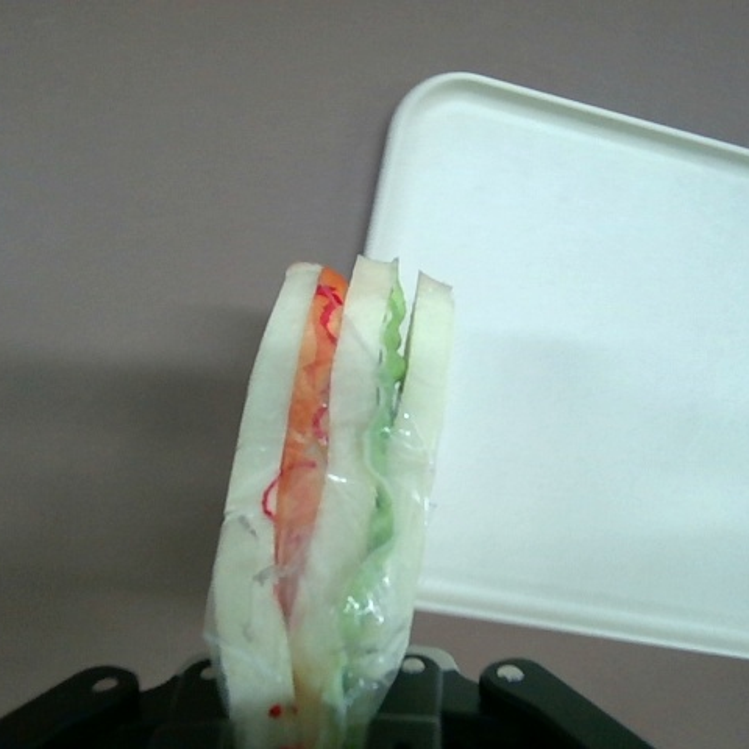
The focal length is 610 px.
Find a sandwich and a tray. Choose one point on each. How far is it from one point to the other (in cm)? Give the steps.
Sandwich: at (330, 515), depth ≈ 10.6 cm
Tray: at (654, 392), depth ≈ 32.8 cm
Difference in the image plane ≈ 14.8 cm
Depth difference = 32.8 - 10.6 = 22.2 cm
Distance = sqrt(difference in the image plane^2 + depth difference^2) = sqrt(14.8^2 + 22.2^2) = 26.7 cm
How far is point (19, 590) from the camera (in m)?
0.30
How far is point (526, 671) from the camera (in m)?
0.11
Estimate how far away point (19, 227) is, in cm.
28.9
